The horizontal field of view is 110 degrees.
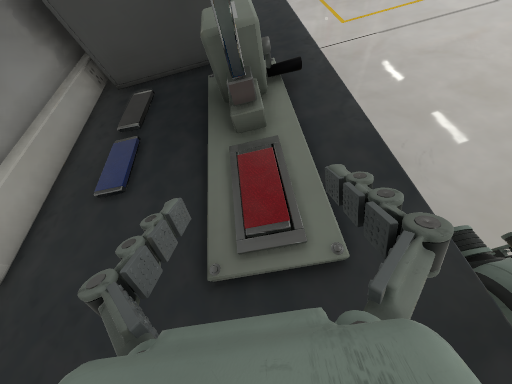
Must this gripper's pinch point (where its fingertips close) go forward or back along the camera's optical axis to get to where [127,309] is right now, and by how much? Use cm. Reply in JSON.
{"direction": "back", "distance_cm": 8.2}

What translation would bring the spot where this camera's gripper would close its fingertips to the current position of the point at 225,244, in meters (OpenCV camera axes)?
(-0.040, 0.070, 0.099)

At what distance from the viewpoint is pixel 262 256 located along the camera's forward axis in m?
0.23

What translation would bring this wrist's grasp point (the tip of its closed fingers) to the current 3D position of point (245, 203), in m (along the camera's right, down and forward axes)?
(-0.013, 0.015, 0.111)

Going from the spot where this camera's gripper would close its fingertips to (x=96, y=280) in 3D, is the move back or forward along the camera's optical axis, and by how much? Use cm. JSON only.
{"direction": "back", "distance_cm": 6.6}

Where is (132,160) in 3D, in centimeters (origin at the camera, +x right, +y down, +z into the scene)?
(-26.5, -6.8, 39.0)

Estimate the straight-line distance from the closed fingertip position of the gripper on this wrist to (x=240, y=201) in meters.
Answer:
0.12

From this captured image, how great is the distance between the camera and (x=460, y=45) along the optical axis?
5.524 feet

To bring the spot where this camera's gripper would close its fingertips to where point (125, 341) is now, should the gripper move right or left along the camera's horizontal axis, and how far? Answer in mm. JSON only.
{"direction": "left", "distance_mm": 42}

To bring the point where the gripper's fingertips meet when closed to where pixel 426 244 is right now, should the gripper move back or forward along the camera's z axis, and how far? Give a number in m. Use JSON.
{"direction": "back", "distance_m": 0.082}

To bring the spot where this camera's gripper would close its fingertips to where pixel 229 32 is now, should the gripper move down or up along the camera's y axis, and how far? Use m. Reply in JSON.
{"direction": "up", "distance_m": 0.217}

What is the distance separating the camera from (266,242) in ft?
0.76

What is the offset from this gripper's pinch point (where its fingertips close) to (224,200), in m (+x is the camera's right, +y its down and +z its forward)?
(-0.047, 0.012, 0.134)

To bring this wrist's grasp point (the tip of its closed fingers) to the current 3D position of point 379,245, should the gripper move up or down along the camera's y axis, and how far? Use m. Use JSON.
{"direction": "down", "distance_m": 0.024}

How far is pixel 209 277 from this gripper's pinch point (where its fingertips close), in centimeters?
14.7

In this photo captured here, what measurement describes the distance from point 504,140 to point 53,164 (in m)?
2.21

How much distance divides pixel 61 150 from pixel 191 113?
32.3 cm

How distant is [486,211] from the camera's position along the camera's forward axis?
3.241 ft

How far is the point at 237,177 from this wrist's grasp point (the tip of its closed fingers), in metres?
0.15

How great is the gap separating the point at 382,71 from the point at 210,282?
2289mm
